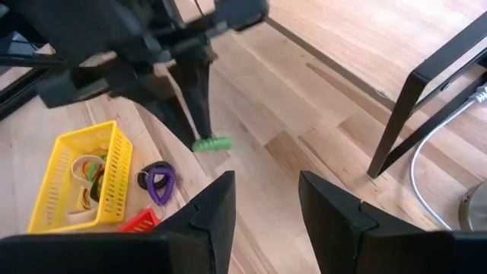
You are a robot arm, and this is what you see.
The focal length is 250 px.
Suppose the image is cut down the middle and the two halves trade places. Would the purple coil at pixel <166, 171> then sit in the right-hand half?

yes

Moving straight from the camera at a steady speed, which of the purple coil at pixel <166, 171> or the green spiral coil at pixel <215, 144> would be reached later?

the purple coil

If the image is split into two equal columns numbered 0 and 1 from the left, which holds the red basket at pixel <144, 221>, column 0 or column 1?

column 0

